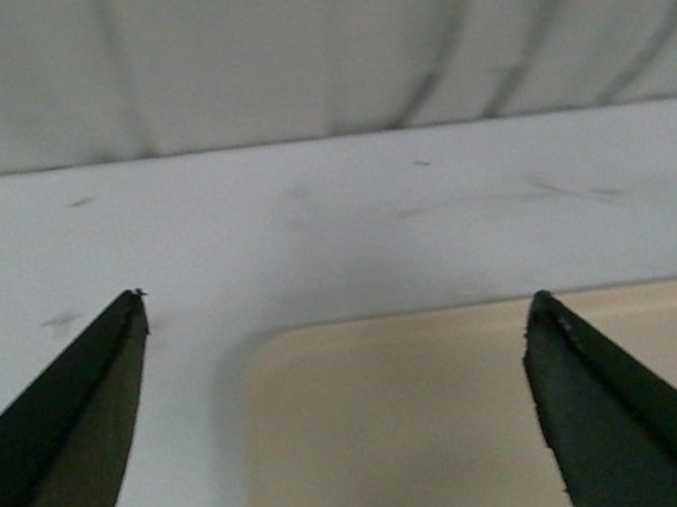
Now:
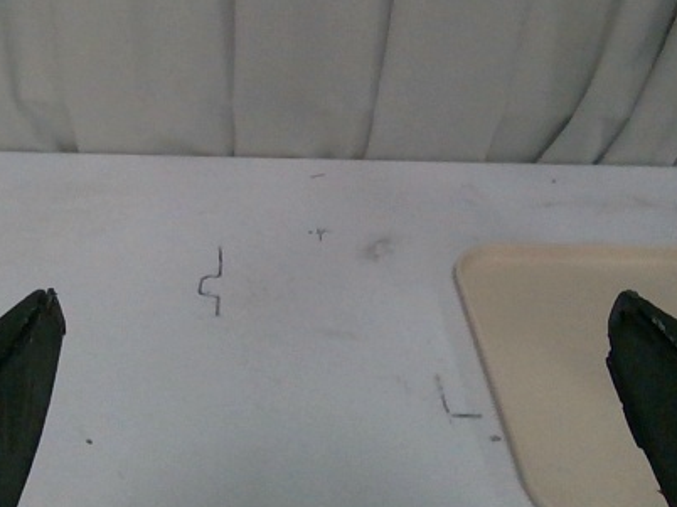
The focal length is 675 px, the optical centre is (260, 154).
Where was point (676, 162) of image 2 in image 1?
[602, 101]
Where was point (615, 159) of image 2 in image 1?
[514, 108]
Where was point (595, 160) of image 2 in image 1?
[485, 114]
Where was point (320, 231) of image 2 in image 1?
[66, 315]
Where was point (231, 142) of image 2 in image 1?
out of view
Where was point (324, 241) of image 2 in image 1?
[67, 335]
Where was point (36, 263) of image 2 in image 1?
out of view
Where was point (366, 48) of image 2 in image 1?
[84, 33]
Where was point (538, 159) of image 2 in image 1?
[403, 123]
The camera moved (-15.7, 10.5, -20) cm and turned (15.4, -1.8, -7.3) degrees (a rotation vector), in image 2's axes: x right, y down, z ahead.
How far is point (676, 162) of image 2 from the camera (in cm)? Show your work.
Match in image 1: (602, 101)
Lens distortion: small
Corrected for the turn = (602, 101) rotated by (-15.4, 1.8, 7.3) degrees = (630, 332)
Parallax in y = 332 - 162 = 170 px
Pixels from centre = 332 - 154 = 178 px
Depth = (focal length * move down - pixels from centre * move ahead) / parallax = (675 * 10.5 - 178 * (-20)) / 170 = (7087.5 - (-3560)) / 170 = 10647.5 / 170 = 62.6 cm
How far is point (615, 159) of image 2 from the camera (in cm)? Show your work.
Match in image 1: (514, 108)
Lens distortion: small
Corrected for the turn = (514, 108) rotated by (-15.4, 1.8, 7.3) degrees = (537, 327)
Parallax in y = 327 - 159 = 168 px
Pixels from centre = 327 - 154 = 173 px
Depth = (focal length * move down - pixels from centre * move ahead) / parallax = (675 * 10.5 - 173 * (-20)) / 168 = (7087.5 - (-3460)) / 168 = 10547.5 / 168 = 62.8 cm
